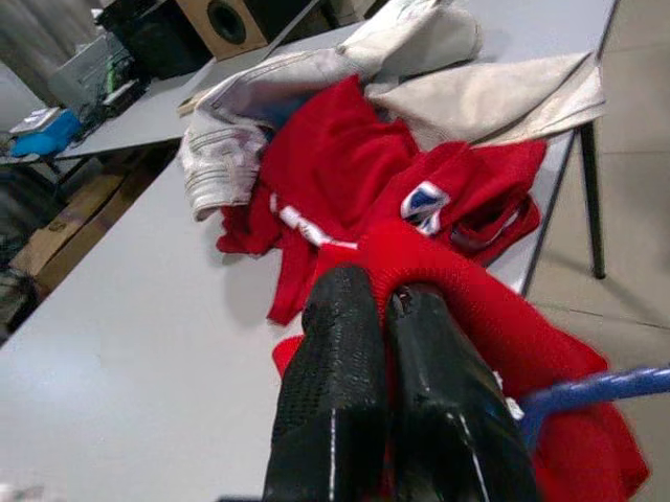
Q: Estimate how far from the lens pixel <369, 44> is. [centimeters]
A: 44
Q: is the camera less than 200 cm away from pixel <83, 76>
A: Yes.
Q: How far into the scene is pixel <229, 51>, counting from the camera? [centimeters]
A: 104
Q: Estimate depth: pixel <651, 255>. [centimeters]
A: 91
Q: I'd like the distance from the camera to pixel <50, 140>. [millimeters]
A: 1186
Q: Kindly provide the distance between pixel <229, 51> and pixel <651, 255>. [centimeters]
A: 108
